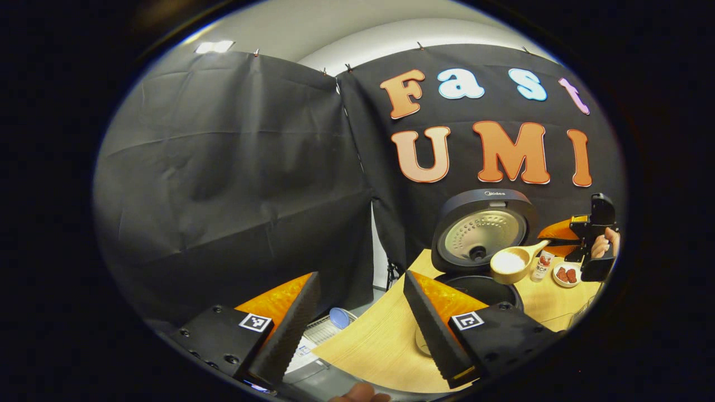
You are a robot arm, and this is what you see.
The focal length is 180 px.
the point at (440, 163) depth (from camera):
31.0 inches.
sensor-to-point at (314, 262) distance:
29.9 inches.
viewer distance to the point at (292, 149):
27.0 inches.
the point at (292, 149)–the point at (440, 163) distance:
27.1 inches.
